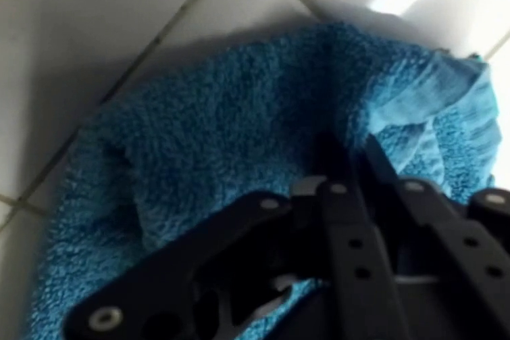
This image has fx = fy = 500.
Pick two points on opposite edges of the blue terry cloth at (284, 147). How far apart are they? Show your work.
Actual size: about 15.8 cm
Edge pixels: (47, 233), (488, 74)
Size in pixels = sqrt((488 - 47)^2 + (233 - 74)^2) = 469 px
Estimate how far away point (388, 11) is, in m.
0.176
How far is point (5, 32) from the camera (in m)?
0.137
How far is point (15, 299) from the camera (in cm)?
18.2
